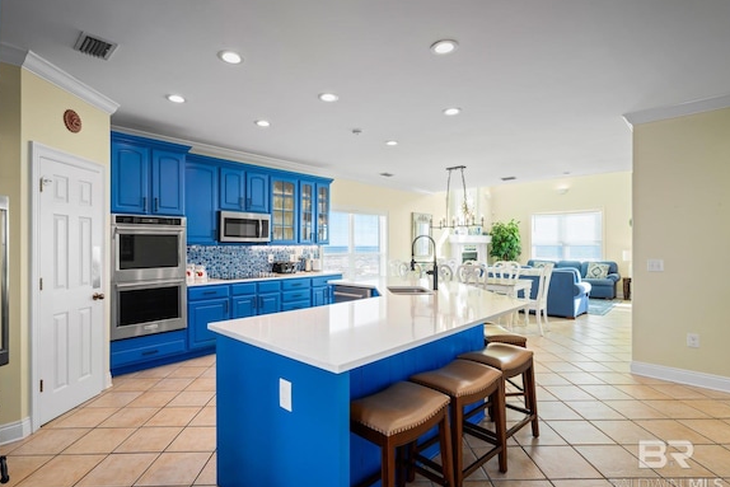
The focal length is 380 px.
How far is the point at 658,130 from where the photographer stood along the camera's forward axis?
3597 millimetres

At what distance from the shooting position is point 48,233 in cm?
269

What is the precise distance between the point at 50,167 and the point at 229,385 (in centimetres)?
218

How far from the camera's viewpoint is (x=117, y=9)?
197 cm

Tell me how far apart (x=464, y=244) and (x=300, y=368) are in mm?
9429

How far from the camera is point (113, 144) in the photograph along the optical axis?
354cm

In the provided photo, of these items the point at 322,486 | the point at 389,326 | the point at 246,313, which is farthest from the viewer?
the point at 246,313

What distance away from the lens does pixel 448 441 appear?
166 centimetres

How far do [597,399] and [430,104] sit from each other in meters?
2.81

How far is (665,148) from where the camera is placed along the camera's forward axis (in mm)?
3572

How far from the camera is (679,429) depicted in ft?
8.60

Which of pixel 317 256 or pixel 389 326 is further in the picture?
pixel 317 256

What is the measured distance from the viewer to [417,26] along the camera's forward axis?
2144 mm

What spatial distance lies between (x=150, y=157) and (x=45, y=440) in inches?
101

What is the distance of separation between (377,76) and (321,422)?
2344mm

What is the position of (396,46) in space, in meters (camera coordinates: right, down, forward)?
(0.19, -1.20, 2.37)

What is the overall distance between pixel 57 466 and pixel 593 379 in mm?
4158

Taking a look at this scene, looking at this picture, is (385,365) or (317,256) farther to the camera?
(317,256)

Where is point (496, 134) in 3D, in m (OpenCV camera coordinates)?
(1.43, -1.18, 4.21)

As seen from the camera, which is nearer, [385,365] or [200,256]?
[385,365]

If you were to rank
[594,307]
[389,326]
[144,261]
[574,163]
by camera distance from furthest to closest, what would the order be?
[594,307]
[574,163]
[144,261]
[389,326]

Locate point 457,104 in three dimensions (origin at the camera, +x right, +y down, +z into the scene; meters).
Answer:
(0.79, -1.19, 3.35)

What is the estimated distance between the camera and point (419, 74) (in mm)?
2754
